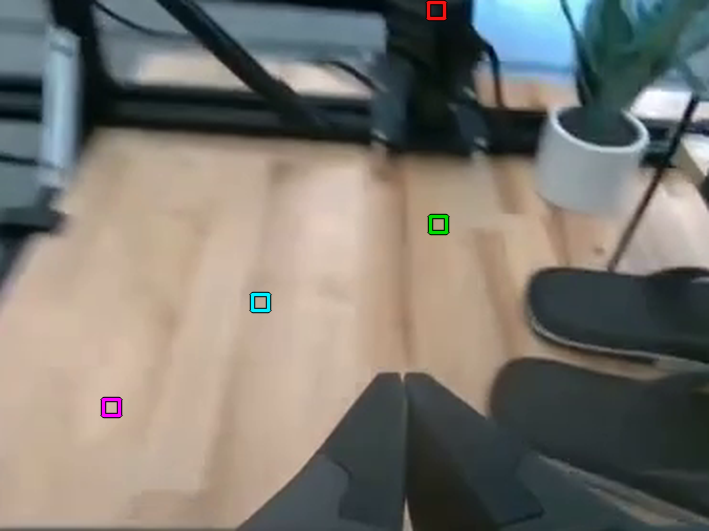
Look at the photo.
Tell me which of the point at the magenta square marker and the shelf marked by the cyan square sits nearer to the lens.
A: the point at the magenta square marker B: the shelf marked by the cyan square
A
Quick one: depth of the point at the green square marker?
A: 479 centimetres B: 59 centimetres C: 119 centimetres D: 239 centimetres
B
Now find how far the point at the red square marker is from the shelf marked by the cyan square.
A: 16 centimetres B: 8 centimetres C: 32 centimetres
C
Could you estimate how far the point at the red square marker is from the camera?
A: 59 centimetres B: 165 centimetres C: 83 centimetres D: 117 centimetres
A
